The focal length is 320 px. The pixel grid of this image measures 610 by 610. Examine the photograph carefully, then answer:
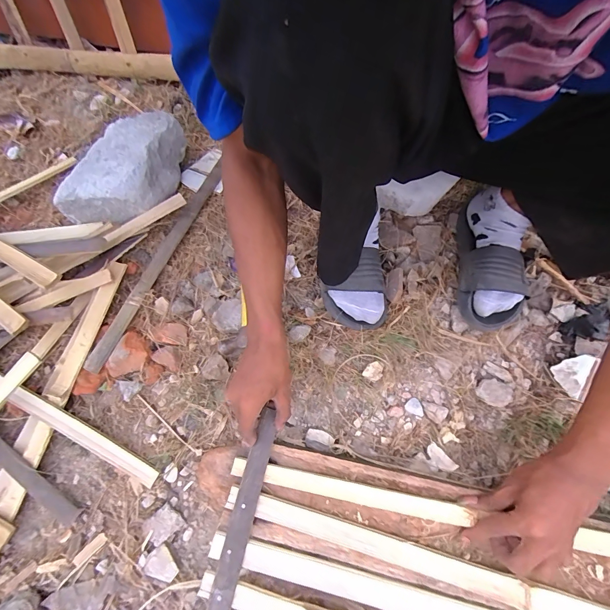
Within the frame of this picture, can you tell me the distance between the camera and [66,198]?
554 mm

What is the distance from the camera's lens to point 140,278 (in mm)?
586

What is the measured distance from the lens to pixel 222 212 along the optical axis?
0.655m

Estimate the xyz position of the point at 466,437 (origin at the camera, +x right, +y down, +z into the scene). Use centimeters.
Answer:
(23.2, 19.0, 46.5)

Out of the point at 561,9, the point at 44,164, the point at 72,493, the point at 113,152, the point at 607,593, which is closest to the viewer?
the point at 561,9

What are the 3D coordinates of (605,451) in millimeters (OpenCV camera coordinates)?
(285, 139, 307)

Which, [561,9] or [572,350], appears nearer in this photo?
[561,9]

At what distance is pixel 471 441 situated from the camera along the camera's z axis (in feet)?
1.516

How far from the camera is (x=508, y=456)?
1.467 ft

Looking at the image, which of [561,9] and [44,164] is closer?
[561,9]

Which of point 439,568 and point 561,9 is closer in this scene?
point 561,9

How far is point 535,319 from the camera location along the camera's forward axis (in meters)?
0.544

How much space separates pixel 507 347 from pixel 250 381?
16.23 inches

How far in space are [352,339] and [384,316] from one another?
0.069 m

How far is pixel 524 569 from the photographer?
0.330 m

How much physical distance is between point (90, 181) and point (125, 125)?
14.7 centimetres

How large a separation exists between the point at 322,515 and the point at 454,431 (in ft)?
0.706

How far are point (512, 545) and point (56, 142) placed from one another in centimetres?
112.1

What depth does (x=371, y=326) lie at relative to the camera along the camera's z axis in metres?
0.528

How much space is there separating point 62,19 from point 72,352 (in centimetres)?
85.1

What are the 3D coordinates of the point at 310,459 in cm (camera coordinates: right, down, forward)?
(0.7, 20.5, 43.1)

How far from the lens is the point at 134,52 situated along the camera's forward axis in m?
0.810

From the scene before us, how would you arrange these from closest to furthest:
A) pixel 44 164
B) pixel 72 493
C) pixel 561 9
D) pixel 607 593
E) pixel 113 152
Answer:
pixel 561 9, pixel 607 593, pixel 72 493, pixel 113 152, pixel 44 164
